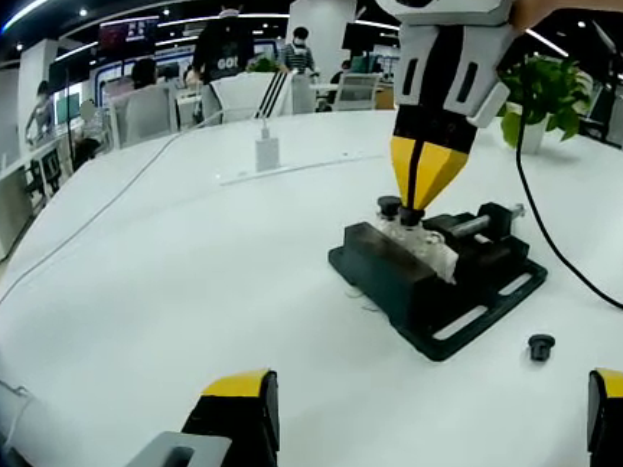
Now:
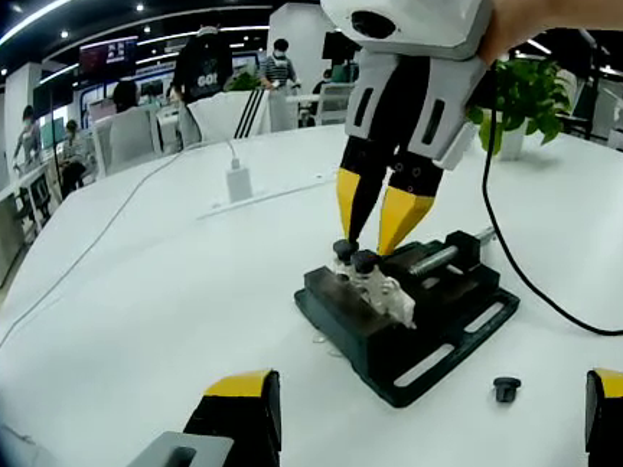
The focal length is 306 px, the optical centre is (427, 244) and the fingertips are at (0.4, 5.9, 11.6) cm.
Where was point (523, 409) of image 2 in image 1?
[555, 369]
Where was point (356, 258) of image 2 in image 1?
[401, 212]
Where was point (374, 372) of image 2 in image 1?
[412, 325]
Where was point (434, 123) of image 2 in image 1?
[468, 83]
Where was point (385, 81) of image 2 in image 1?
[428, 51]
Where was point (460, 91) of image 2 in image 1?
[492, 54]
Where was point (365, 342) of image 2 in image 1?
[409, 289]
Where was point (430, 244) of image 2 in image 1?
[460, 215]
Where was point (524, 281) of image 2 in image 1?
[554, 252]
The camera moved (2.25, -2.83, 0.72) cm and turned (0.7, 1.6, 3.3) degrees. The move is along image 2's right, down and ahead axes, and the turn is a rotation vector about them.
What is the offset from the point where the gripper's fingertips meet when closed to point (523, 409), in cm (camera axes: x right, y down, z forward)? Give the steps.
In image 1: (555, 369)
Lens distortion: too large to triangulate
Depth: about 17.4 cm
Right of the camera: about 6.4 cm
Down from the camera: about 10.9 cm
Offset = (right, down, depth) - fingertips = (6.4, 10.9, 17.4) - (0.4, 5.9, 11.6) = (6.0, 5.0, 5.8) cm
Would closing now pinch that exact spot? no
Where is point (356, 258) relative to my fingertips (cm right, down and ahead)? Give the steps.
In image 1: (401, 212)
Lens distortion: small
Without the rotation = (401, 212) rotated by (-0.7, -1.6, -3.3) degrees = (391, 217)
Shift in y = 217 - 258 = -41 px
Pixels from centre = 217 - 244 = -27 px
Depth = (focal length * move down - pixels from centre * move ahead) / shift = (306 * (-2.83) - (-27) * 0.72) / (-41) = (-865.98 - (-19.44)) / (-41) = -846.54 / (-41) = 20.6 cm
Right of the camera = (x - centre x) * depth / focal length = (356 - 427) * 20.6 / 306 = -4.8 cm
Down from the camera = (y - centre y) * depth / focal length = (258 - 244) * 20.6 / 306 = 0.9 cm
Offset = (right, down, depth) - fingertips = (-4.8, 0.9, 20.6) - (0.4, 5.9, 11.6) = (-5.2, -5.0, 9.0) cm
Would closing now pinch that exact spot? no
